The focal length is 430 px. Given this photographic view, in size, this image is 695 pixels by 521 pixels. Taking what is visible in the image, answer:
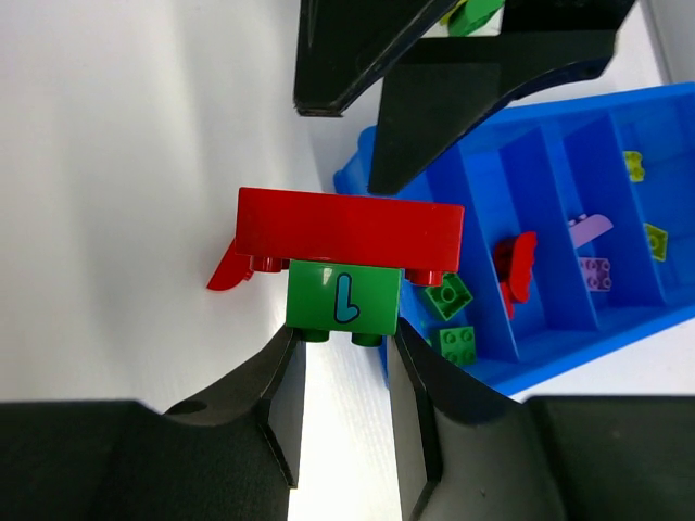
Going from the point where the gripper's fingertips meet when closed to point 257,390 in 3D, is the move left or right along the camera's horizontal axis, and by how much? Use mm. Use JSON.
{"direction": "left", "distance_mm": 17}

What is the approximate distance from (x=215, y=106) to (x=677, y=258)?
1.529 ft

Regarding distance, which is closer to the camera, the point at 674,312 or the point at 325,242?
the point at 325,242

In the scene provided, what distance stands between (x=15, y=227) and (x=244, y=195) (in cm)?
25.3

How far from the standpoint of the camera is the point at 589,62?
184mm

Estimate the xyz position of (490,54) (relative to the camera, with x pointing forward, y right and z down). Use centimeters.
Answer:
(18.8, 6.0, -9.3)

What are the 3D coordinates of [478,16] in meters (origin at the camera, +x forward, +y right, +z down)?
(0.386, 0.112, -0.227)

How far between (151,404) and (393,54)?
11.17 inches

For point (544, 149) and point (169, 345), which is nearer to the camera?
point (169, 345)

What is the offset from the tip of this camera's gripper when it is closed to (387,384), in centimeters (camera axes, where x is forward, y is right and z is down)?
(19.8, 2.8, 7.5)

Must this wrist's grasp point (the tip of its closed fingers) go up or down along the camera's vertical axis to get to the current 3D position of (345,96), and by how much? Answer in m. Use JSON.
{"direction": "up", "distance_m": 0.064}

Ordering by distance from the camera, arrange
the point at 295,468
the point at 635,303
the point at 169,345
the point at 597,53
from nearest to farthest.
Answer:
the point at 295,468, the point at 597,53, the point at 169,345, the point at 635,303

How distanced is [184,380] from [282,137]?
0.659ft

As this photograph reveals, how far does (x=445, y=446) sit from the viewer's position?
0.065 m

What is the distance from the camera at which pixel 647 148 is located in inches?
17.21

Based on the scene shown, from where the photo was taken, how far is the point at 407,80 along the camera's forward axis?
7.65 inches

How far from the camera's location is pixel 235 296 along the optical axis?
1.051 feet

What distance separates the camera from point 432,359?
0.341ft

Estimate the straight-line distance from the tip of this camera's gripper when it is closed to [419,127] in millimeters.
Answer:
100

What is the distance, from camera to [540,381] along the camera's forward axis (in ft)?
0.975

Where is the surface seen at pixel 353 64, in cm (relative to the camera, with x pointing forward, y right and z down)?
(10.4, 0.0, -4.9)

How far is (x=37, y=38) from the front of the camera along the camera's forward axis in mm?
299

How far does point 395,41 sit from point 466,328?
0.282 meters

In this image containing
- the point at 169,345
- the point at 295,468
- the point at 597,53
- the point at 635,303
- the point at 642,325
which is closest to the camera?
the point at 295,468

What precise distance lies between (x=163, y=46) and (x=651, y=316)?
0.448 m

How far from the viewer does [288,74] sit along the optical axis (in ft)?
1.160

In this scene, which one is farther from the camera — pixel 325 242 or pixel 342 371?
pixel 342 371
